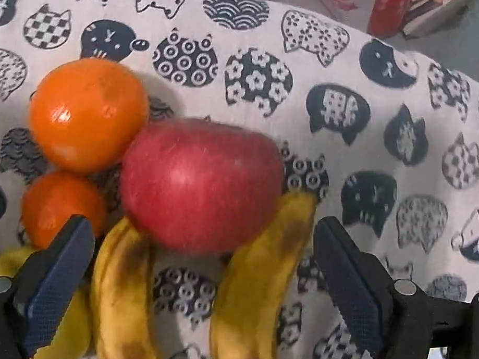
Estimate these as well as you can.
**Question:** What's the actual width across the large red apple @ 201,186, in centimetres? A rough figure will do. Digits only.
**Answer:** 7

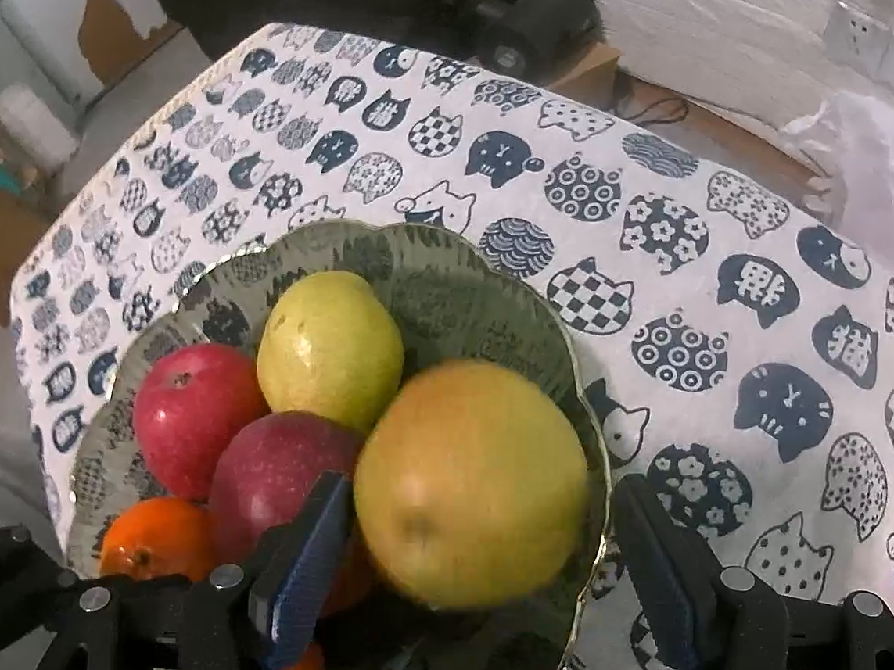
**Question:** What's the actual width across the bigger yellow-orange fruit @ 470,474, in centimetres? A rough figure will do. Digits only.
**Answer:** 6

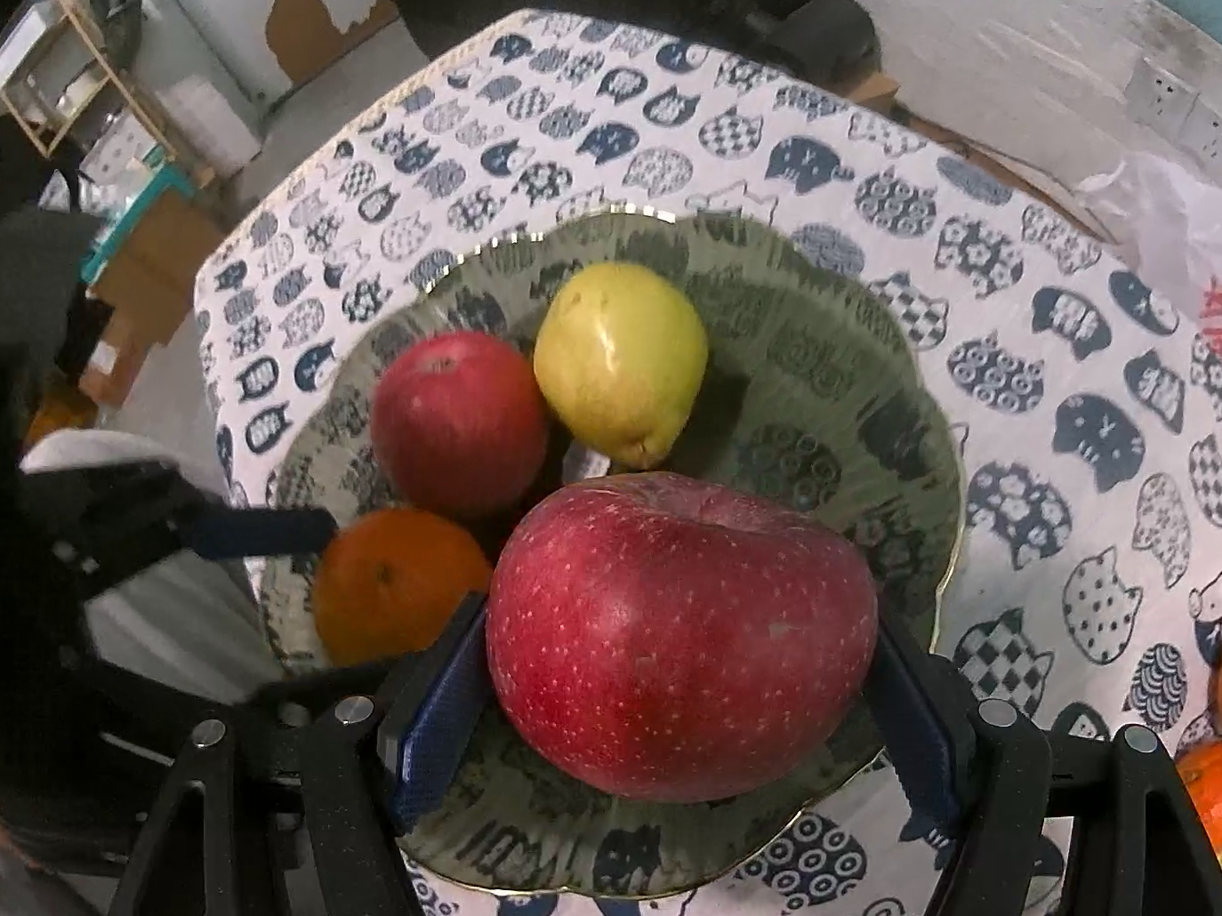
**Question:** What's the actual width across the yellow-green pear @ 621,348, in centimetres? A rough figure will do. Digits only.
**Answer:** 6

